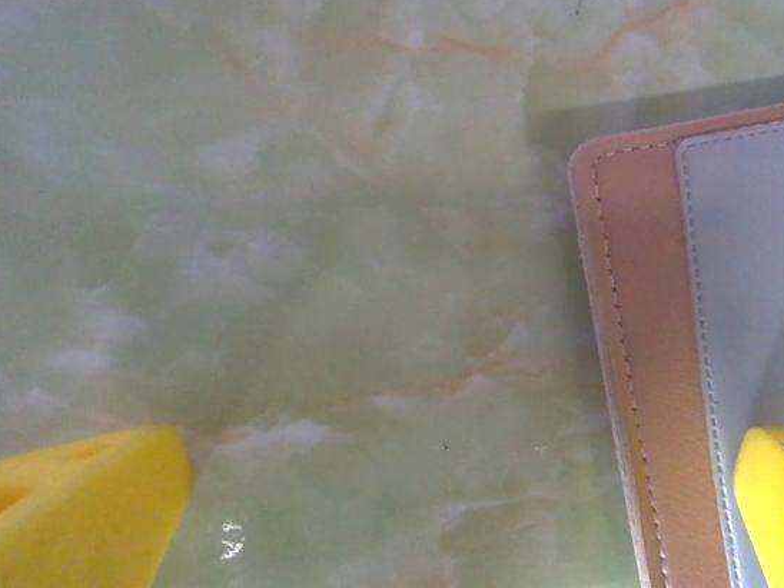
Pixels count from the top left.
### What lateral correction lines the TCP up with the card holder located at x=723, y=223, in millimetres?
46 right

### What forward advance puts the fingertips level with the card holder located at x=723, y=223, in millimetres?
19

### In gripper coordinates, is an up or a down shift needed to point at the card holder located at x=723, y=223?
up

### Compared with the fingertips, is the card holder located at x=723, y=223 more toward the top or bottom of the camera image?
top

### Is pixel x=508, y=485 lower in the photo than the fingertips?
yes

